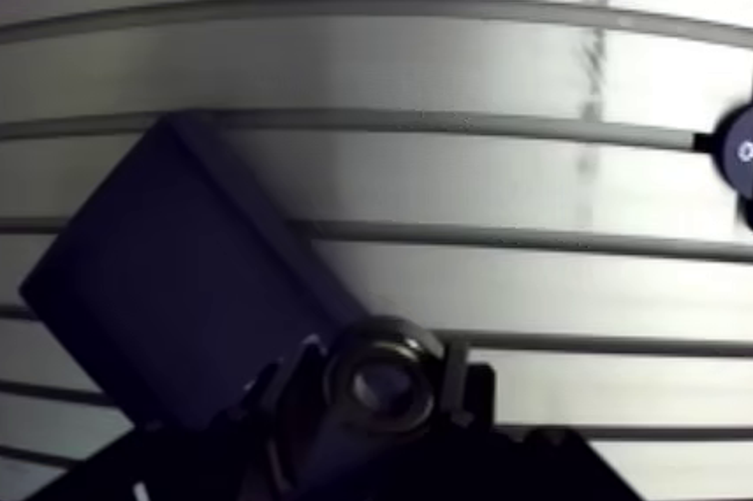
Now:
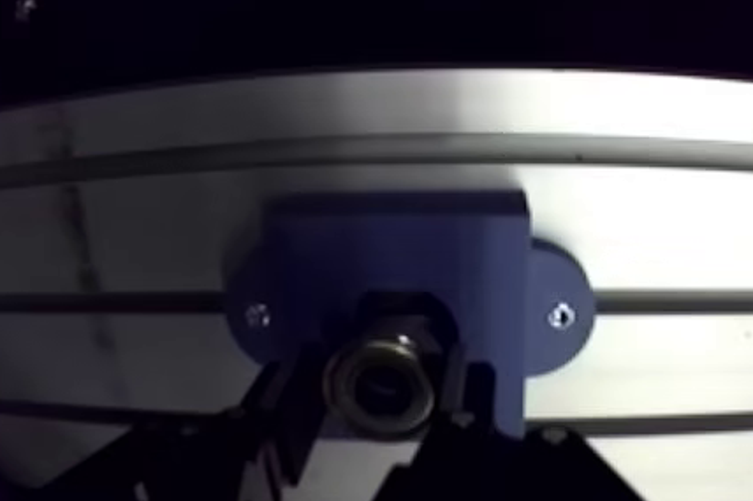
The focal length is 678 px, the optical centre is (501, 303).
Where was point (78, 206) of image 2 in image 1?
[601, 47]
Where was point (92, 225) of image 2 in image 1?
[611, 65]
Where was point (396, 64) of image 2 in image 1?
out of view
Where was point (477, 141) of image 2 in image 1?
out of view
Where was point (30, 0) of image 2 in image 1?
out of view
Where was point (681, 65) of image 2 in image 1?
out of view
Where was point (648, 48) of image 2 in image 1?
out of view
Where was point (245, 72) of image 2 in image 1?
out of view
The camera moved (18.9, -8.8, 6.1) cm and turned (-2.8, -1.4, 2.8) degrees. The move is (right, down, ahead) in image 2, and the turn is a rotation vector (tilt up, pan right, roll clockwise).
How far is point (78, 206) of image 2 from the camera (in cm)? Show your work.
In image 1: (601, 47)
Lens distortion: too large to triangulate
Depth by eye: about 19.8 cm
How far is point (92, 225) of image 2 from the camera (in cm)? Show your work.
In image 1: (611, 65)
Lens distortion: too large to triangulate
Depth by eye: about 20.1 cm
